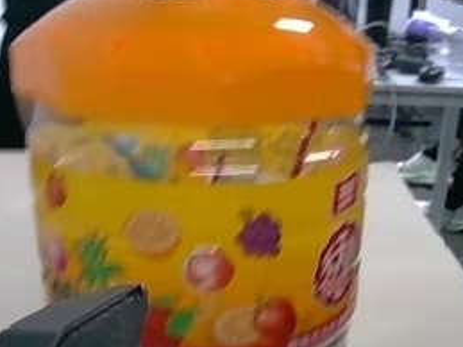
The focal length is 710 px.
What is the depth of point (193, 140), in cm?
23.0
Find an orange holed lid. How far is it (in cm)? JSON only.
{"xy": [174, 49], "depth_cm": 22.7}
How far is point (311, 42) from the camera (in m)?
0.237
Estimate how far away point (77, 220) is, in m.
0.251
